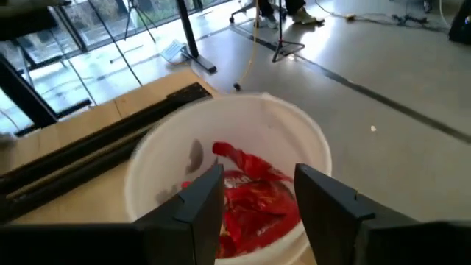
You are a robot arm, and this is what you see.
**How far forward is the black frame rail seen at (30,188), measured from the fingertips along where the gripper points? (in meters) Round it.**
0.17

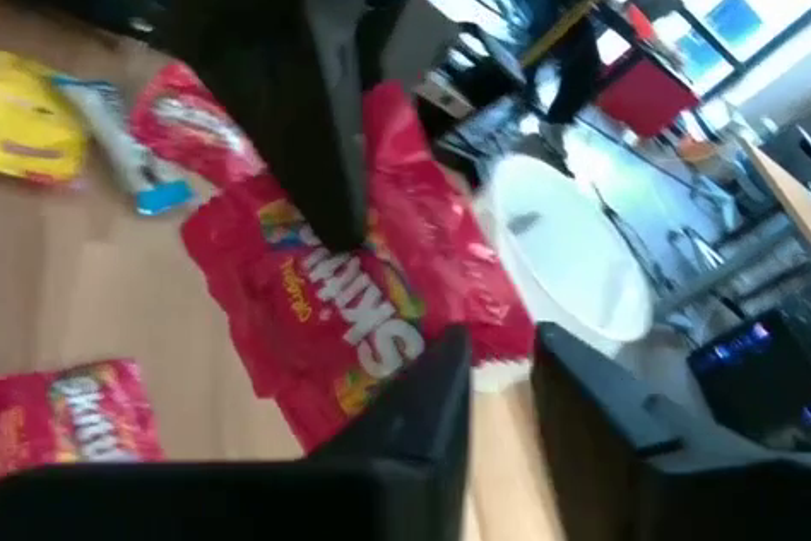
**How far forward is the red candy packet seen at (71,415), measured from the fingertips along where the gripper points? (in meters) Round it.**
0.09

